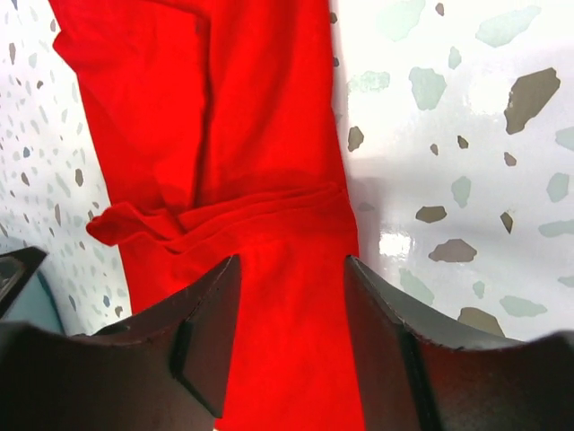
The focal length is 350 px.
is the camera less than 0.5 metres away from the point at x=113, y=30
Yes
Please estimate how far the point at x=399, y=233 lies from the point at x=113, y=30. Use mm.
240 millimetres
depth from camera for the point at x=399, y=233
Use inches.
7.0 inches
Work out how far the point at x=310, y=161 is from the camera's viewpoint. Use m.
0.189 metres
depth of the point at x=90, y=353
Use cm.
4.4 centimetres
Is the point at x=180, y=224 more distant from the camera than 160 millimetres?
Yes
